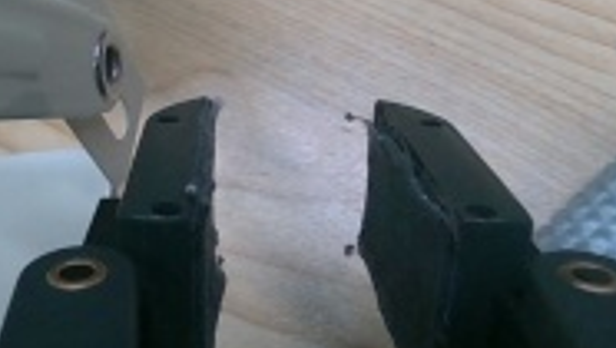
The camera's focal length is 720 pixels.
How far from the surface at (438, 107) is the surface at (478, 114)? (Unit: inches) 0.3 inches
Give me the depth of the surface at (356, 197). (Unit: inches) 5.3 inches
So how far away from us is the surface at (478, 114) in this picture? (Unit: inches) 5.5 inches
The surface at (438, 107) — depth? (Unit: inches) 5.6 inches
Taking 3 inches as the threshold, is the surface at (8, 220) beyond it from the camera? Yes
